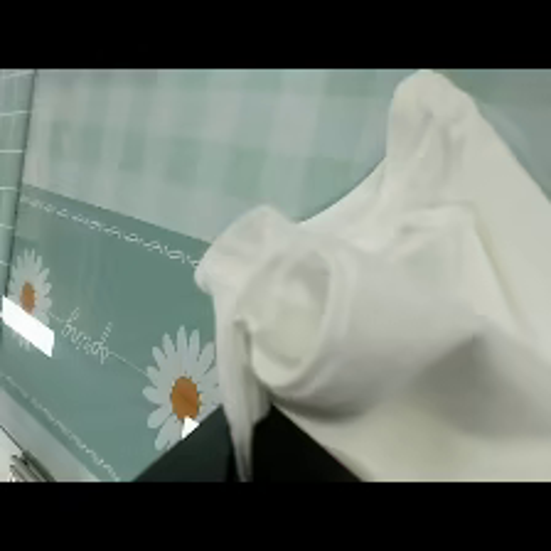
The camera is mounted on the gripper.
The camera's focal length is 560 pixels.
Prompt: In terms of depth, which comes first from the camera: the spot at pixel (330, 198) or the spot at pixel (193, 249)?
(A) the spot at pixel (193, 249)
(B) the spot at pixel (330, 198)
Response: (B) the spot at pixel (330, 198)

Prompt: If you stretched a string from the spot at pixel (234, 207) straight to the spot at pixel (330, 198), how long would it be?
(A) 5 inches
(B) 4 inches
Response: (B) 4 inches

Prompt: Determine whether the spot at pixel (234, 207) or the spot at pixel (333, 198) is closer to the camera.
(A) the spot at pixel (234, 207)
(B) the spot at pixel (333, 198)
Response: (B) the spot at pixel (333, 198)

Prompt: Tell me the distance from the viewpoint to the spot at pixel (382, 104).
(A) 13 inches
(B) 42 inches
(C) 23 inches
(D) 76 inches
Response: (A) 13 inches

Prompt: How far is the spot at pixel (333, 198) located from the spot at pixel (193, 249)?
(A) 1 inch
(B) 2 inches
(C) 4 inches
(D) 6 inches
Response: (D) 6 inches

